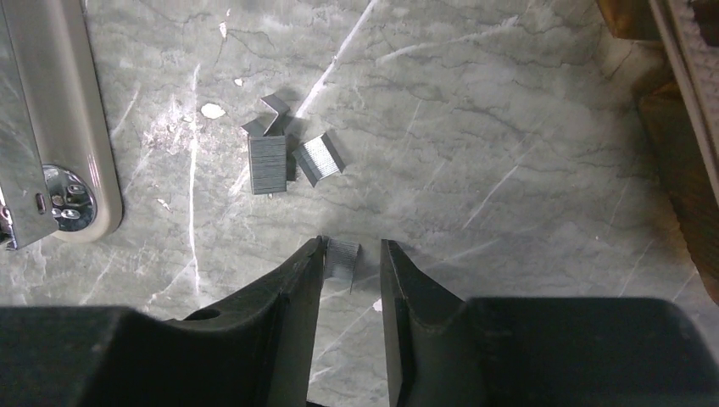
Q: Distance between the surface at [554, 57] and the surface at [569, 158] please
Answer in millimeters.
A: 37 mm
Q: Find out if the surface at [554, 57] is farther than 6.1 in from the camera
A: no
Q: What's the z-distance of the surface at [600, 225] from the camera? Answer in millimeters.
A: 144 mm
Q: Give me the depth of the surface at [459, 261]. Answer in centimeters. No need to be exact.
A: 15 cm
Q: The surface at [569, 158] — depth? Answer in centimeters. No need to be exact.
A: 13 cm
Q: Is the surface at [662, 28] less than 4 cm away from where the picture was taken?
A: no
